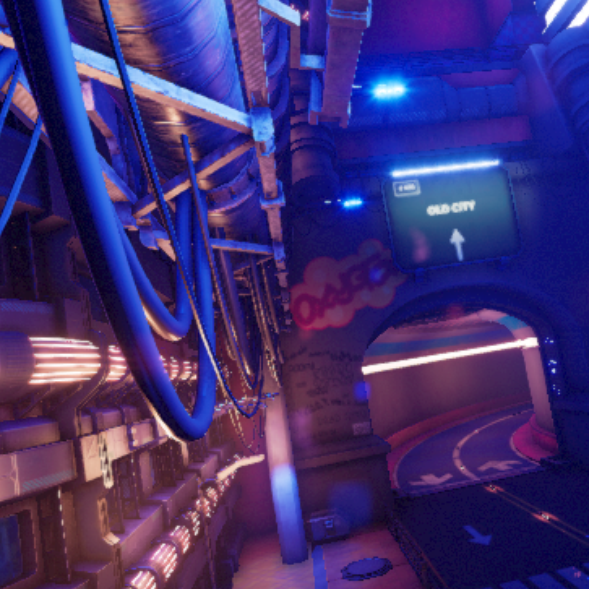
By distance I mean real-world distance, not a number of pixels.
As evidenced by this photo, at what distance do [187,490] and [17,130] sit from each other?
11984mm

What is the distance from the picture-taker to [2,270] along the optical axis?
964 cm

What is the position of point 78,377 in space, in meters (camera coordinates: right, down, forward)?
(-3.67, 1.48, 9.67)

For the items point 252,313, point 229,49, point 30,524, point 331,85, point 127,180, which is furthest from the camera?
point 252,313

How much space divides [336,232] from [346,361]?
7.23 metres

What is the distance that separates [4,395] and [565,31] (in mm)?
33389

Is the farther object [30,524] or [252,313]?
[252,313]

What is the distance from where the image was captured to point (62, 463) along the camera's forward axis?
907 cm

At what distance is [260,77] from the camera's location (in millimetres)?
4805

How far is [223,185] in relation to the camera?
7.59 m

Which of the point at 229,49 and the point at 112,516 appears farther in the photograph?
the point at 112,516

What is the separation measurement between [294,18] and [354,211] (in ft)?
84.9

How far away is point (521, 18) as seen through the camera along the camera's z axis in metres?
37.1

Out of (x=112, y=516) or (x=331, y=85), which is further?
(x=112, y=516)

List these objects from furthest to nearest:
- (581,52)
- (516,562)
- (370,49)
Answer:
(370,49) > (581,52) > (516,562)

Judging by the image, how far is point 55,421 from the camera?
32.7ft

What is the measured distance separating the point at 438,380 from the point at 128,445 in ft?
177

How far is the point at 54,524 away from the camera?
9285 mm

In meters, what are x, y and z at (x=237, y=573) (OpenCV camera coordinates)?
(-2.40, 12.55, 23.19)

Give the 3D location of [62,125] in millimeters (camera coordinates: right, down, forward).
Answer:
(-1093, -808, 2773)

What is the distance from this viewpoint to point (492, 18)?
137 ft

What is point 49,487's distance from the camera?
28.7 ft

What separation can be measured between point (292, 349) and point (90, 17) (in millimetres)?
24745
